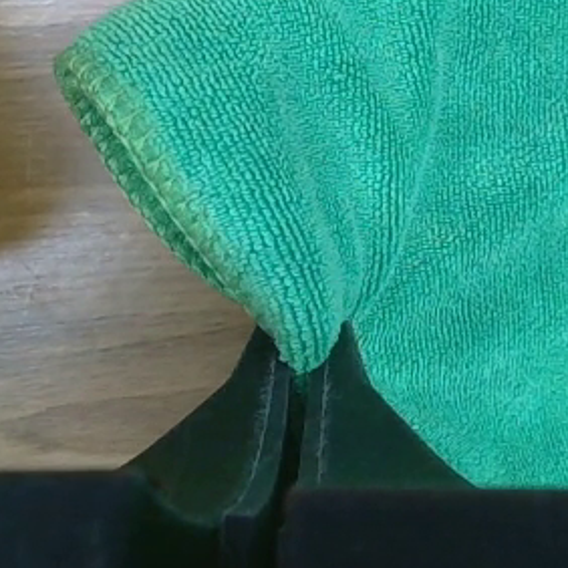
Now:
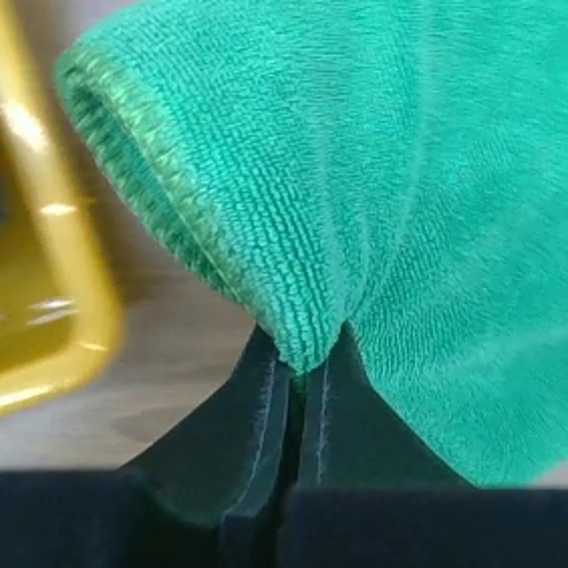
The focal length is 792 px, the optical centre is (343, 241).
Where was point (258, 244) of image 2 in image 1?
moved
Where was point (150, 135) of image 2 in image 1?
moved
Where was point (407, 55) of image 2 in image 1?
moved
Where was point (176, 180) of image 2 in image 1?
moved
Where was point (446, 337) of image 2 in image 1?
moved
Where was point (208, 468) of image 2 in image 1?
on the gripper
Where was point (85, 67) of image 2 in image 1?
moved
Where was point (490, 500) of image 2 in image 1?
on the gripper
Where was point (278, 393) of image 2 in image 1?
on the gripper
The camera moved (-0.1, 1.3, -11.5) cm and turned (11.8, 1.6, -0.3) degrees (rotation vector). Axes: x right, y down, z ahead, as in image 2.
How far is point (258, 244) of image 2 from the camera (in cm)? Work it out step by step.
Match in image 1: it moved, so can't triangulate
Estimated depth ≈ 12.2 cm
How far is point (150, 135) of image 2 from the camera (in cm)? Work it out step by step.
Match in image 1: it moved, so can't triangulate
Estimated depth ≈ 12.6 cm
